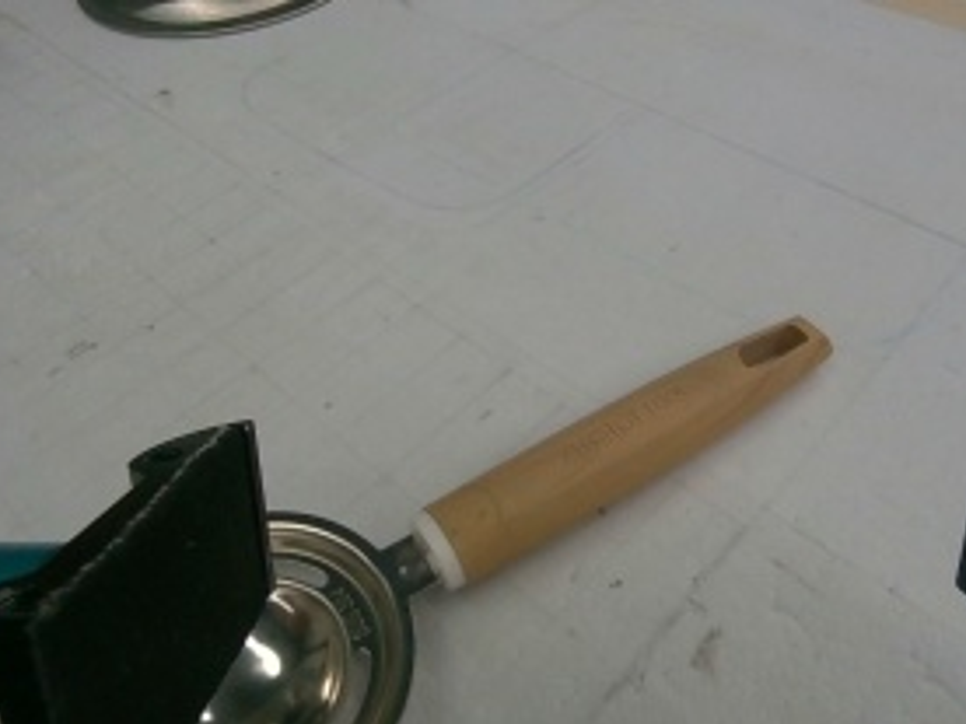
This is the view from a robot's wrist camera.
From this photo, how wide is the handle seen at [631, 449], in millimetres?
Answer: about 22 mm
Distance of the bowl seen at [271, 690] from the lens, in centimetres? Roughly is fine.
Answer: about 15 cm
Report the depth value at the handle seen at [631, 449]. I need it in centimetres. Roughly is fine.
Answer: about 18 cm
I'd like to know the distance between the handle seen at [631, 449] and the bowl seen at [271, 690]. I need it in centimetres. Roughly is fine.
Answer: about 9 cm
